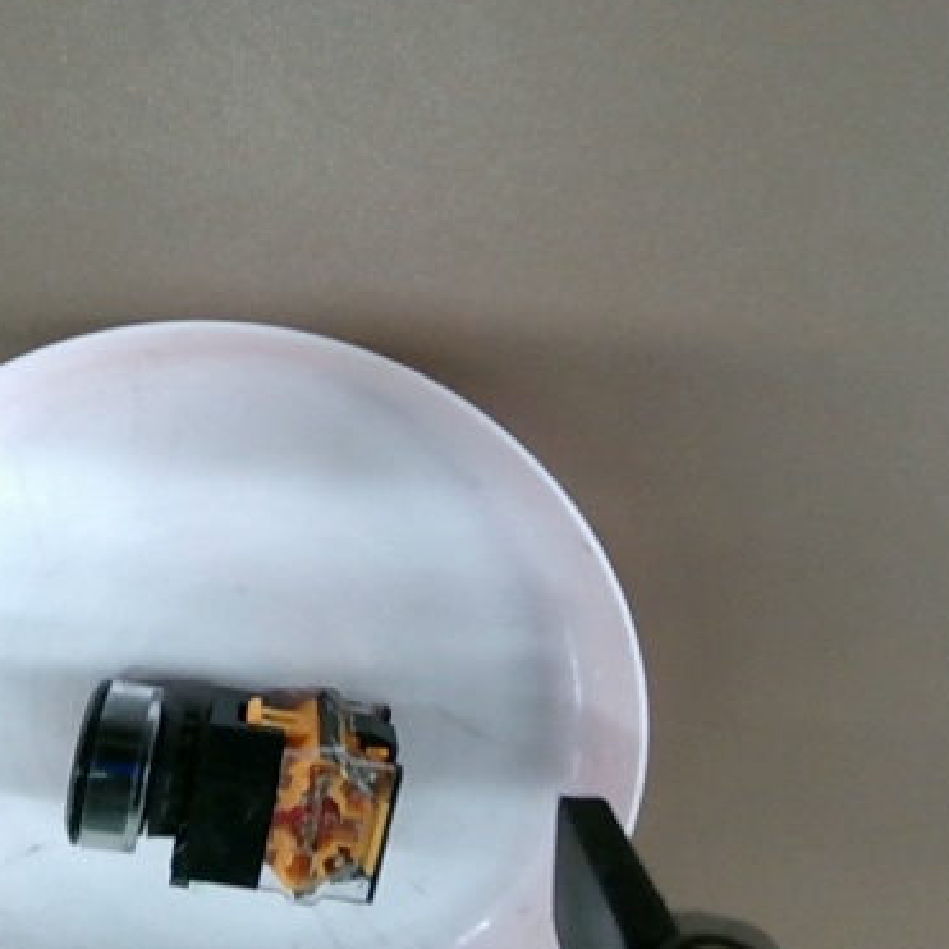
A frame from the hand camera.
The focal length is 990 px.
### Tell me the horizontal and vertical moves to align the end effector with the white plate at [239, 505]. Give it in millimetres.
Left by 10 millimeters, up by 43 millimeters

### In gripper-forward terms, how far away is the white plate from the tips, in millimetres?
~59 millimeters

